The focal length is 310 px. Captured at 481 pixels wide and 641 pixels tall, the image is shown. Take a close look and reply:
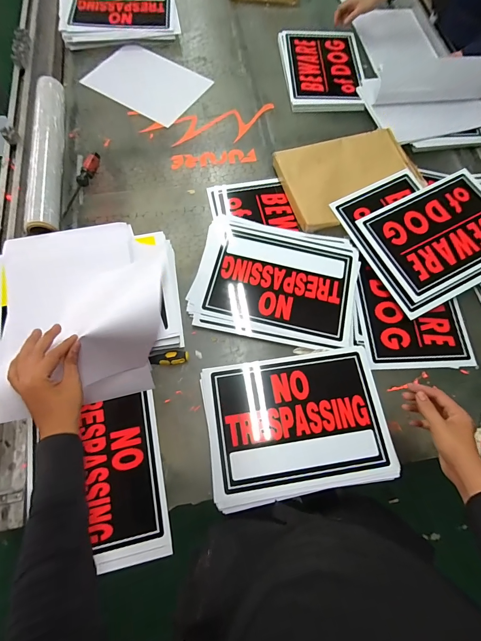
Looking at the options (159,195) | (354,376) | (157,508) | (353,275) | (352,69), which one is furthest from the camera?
(352,69)

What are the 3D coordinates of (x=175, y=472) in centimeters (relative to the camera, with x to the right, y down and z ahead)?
(-13.0, 30.2, 61.9)

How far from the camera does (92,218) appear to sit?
2.697 ft

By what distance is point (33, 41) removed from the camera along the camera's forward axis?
1006mm

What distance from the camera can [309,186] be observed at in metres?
0.834

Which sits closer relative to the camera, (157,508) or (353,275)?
(157,508)

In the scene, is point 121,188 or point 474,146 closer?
point 121,188

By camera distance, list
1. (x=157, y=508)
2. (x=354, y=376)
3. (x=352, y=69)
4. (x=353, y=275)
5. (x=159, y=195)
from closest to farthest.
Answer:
(x=157, y=508) → (x=354, y=376) → (x=353, y=275) → (x=159, y=195) → (x=352, y=69)

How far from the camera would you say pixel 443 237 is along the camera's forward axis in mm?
787

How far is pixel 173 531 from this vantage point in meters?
0.582

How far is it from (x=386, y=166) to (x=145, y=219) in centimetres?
68.8

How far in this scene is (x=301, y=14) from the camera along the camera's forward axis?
1.224 meters

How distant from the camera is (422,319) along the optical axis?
0.751m

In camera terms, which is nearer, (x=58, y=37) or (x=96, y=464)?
(x=96, y=464)

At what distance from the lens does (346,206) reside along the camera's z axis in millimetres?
818

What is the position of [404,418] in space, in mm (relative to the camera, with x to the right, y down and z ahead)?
(348, 207, 662)

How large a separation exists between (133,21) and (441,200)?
1202 mm

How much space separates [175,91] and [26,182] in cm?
56.0

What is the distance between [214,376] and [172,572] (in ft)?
1.147

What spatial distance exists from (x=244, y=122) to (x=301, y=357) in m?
0.763

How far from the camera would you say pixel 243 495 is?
0.589 m

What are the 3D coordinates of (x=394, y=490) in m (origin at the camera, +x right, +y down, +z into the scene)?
(0.655, 0.724, 1.327)

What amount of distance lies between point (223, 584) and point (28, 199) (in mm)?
900
